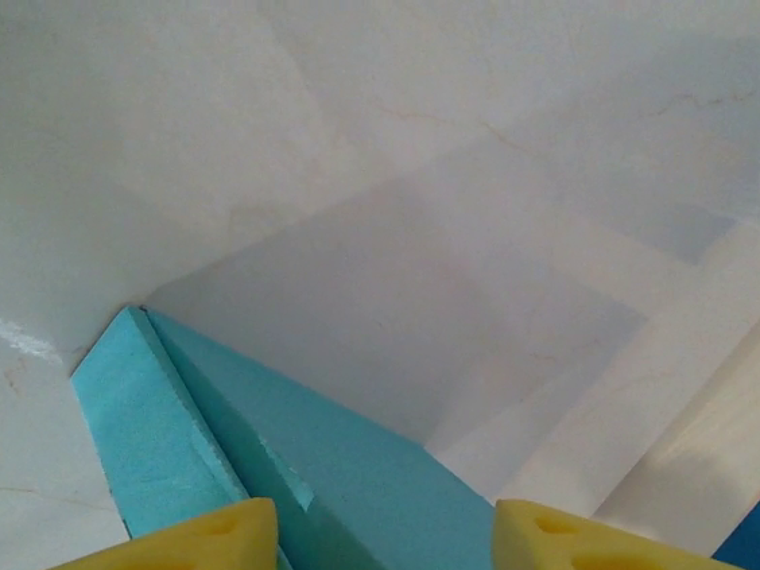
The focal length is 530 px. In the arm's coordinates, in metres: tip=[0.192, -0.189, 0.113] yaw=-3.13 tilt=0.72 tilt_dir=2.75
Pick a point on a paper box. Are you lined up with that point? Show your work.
Paper box: pixel (345, 512)
Where the gripper would land if lowered vertically: (381, 519)
Offset right in the picture: about -0.002 m
Offset up in the picture: about -0.007 m
Picture right, in the arm's axes = (cos(yaw), sin(yaw)) = (cos(-3.13), sin(-3.13)) = (-1.000, -0.012)
Picture up, in the arm's axes = (-sin(yaw), cos(yaw)) = (0.012, -1.000)
Move = offset right * picture right + offset up * picture up = -0.002 * (-1.000, -0.012) + (-0.007) * (0.012, -1.000) = (0.002, 0.007) m
New position = tip + move = (0.192, -0.189) + (0.002, 0.007) = (0.194, -0.182) m
Distance to move = sqrt(0.002^2 + 0.007^2) = 0.007 m
Lined up (within 0.02 m)? 0.007 < 0.02, so yes
